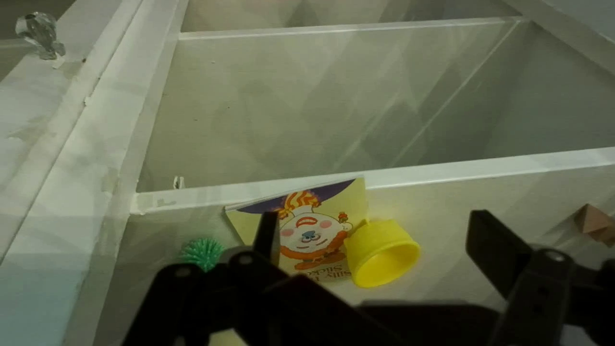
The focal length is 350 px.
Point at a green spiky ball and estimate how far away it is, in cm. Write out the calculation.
Position in the image: (202, 252)
Opposite edges: (183, 245), (219, 259)
Apparent size = √((219 − 183)² + (259 − 245)²) = 39 px
Real size ≈ 2.9 cm
Depth = focal length × real size / apparent size = 350 × 2.9 / 39 = 26.0 cm
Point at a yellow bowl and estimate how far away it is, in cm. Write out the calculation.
Position in the image: (382, 252)
Opposite edges: (351, 276), (404, 229)
Apparent size = √((404 − 351)² + (276 − 229)²) = 71 px
Real size ≈ 5.5 cm
Depth = focal length × real size / apparent size = 350 × 5.5 / 71 = 27.1 cm
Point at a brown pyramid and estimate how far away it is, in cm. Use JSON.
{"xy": [593, 221], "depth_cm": 32.5}
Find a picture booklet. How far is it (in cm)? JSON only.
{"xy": [312, 236], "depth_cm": 29.2}
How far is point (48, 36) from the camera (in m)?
0.296
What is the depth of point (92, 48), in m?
0.319
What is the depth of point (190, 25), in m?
0.709
